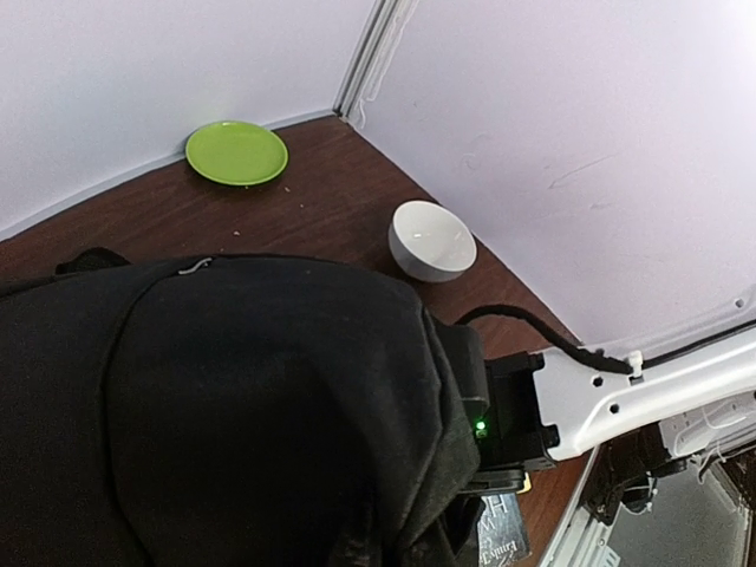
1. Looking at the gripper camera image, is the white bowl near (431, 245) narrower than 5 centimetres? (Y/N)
N.
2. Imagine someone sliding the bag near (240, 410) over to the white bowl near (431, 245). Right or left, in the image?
right
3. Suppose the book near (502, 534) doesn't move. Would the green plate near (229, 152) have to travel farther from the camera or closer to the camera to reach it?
closer
